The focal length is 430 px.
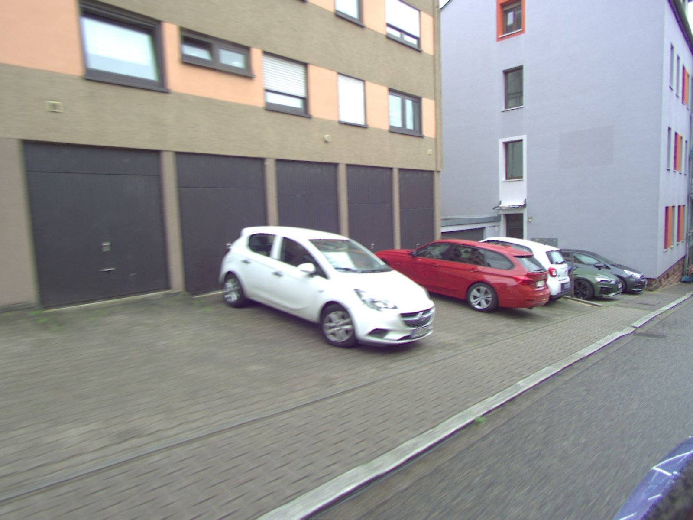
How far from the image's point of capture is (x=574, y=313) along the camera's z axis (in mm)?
10704

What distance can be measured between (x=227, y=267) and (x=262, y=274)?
41.4 inches

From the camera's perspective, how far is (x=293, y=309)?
6693 mm

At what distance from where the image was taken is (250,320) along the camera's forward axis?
22.4 feet

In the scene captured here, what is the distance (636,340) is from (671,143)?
15.0 m

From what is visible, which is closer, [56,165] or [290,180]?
[56,165]

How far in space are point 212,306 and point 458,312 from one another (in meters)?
4.99

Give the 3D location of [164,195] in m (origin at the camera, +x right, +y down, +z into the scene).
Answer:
(-3.48, -1.20, 8.02)

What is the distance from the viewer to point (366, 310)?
5.82 m

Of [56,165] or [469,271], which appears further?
[469,271]

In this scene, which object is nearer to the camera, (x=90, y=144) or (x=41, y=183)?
(x=41, y=183)

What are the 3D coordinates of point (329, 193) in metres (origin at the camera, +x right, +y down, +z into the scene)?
(-0.46, -1.71, 11.50)

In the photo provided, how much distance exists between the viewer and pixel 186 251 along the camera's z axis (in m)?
8.39

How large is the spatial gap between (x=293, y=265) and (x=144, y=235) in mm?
3088

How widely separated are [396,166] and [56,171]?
30.7ft

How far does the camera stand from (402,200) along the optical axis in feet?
45.9

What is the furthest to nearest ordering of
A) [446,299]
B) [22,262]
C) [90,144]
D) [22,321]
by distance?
[446,299] > [90,144] > [22,262] > [22,321]

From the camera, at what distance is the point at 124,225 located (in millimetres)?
7480

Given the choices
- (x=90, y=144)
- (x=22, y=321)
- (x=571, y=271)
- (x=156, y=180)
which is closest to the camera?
(x=22, y=321)

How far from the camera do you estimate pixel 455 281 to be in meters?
10.1

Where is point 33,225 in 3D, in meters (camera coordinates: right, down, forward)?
(-4.93, -0.51, 6.49)

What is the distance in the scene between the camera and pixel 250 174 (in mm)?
9466

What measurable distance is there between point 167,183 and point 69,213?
1.79 m
